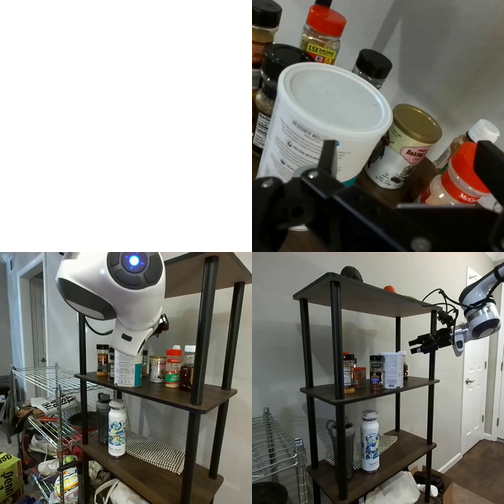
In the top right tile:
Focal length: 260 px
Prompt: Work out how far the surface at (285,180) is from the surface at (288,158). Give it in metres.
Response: 0.027

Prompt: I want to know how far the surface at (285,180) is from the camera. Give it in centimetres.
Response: 22.4

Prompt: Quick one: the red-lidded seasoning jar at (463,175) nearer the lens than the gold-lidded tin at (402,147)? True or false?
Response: true

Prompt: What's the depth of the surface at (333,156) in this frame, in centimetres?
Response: 13.4

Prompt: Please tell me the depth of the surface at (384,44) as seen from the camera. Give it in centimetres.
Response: 58.9

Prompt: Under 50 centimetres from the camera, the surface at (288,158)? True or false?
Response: true

